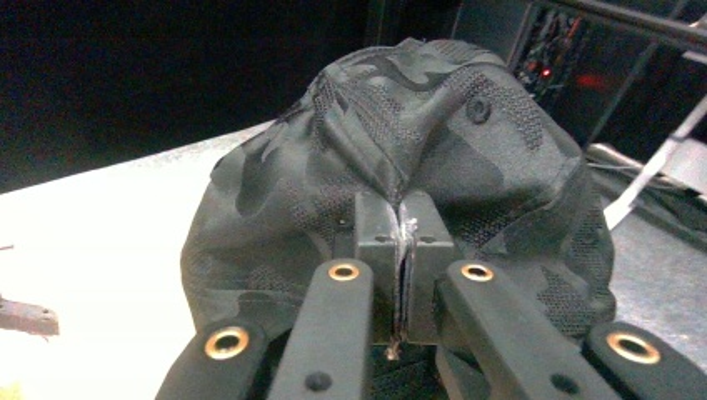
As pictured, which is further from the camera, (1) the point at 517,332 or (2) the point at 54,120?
(2) the point at 54,120

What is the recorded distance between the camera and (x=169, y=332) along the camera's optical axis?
1.179 ft

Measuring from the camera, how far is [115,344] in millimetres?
345

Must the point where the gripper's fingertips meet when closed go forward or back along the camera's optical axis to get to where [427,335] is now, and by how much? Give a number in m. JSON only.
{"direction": "back", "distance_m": 0.029}

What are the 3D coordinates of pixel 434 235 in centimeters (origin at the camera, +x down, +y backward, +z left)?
(0.9, -8.6, -1.9)

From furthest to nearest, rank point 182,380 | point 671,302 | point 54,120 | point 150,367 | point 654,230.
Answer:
point 654,230
point 671,302
point 54,120
point 150,367
point 182,380

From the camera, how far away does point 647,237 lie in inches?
56.61

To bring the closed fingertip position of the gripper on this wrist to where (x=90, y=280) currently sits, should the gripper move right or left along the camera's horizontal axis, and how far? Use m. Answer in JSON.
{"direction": "left", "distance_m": 0.294}

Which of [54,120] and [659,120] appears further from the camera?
[659,120]

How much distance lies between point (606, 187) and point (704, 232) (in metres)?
0.386

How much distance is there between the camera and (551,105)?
6.012 feet

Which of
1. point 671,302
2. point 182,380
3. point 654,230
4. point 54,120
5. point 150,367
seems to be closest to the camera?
point 182,380

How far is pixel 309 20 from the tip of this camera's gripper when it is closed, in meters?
1.311

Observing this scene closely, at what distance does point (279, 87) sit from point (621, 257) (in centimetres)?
142.2

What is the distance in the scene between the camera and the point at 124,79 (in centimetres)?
104.9

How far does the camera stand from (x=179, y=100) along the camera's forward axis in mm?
1175

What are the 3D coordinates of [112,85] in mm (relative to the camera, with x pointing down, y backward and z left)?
(-330, -1044, 697)

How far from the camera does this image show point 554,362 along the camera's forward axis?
51 millimetres

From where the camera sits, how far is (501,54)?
4.227 feet

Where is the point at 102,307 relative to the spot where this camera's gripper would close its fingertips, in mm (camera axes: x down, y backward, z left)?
(105, -259, 267)

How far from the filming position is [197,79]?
1.166 m

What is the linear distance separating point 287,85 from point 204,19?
370 mm

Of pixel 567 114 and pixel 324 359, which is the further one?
pixel 567 114

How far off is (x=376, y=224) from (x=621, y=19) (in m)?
0.976

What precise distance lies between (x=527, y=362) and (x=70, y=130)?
4.388ft

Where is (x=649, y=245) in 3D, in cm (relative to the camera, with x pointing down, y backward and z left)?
(18.1, -140.7, -116.1)

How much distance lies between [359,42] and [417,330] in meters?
1.484
